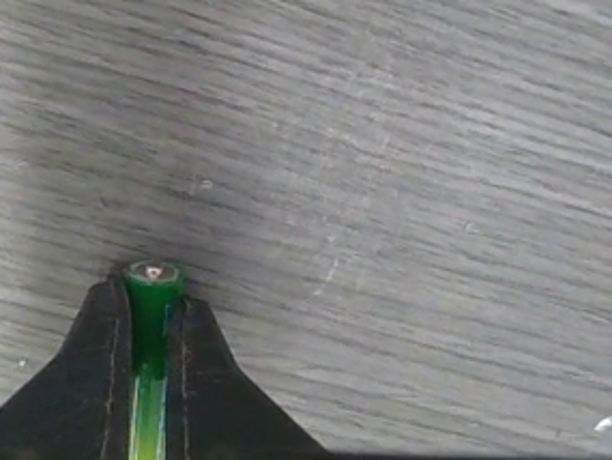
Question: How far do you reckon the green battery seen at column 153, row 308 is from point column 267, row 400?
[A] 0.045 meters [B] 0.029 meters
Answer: [A] 0.045 meters

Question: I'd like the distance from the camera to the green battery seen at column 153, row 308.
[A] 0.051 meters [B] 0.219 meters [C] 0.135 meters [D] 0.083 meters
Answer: [C] 0.135 meters

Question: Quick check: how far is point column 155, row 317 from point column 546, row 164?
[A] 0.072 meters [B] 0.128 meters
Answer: [A] 0.072 meters

